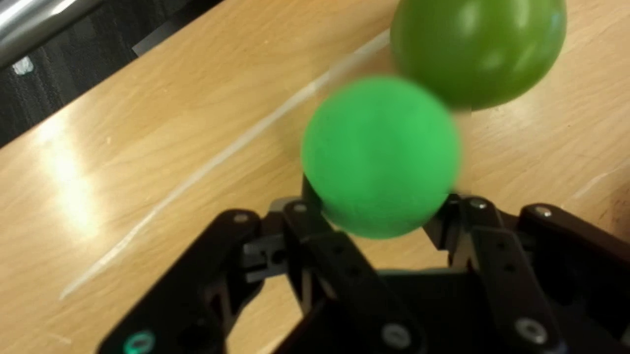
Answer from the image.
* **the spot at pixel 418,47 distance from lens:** 142 mm
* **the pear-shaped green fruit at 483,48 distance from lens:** 130 mm
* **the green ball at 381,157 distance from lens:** 126 mm
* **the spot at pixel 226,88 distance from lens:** 182 mm
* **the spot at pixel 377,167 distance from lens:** 127 mm
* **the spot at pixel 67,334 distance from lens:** 189 mm
